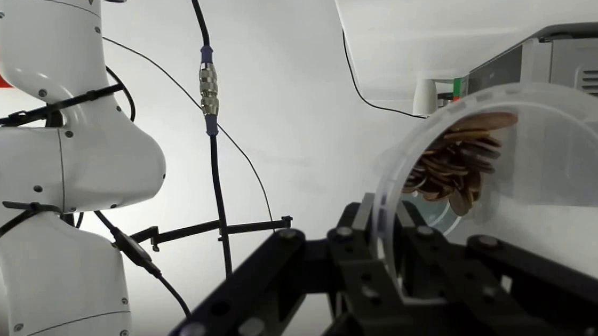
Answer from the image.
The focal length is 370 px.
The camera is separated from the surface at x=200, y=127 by 6.4 ft.
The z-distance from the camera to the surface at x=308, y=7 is 6.1 ft.
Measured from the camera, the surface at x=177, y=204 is 6.6 ft away.
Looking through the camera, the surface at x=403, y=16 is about 1.6 ft away.
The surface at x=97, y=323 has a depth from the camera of 1.3 ft.
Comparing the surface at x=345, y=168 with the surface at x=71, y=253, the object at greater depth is the surface at x=345, y=168.
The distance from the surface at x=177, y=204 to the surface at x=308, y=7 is 4.1 ft.
